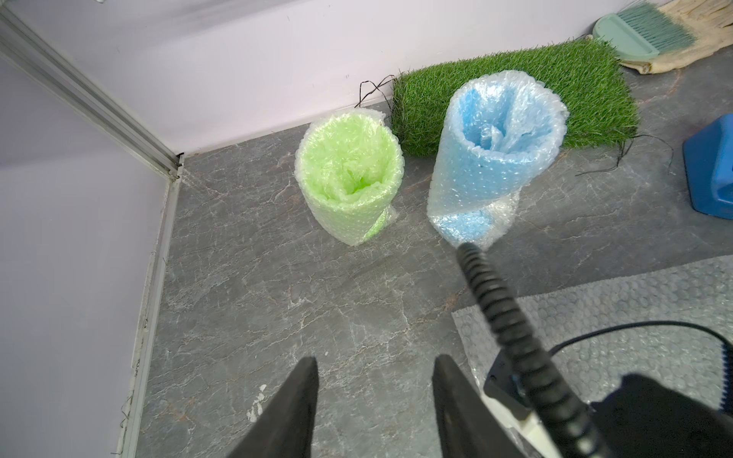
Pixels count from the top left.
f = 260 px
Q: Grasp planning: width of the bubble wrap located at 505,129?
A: roughly 8.2 centimetres
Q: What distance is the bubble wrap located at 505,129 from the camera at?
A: Around 23.0 centimetres.
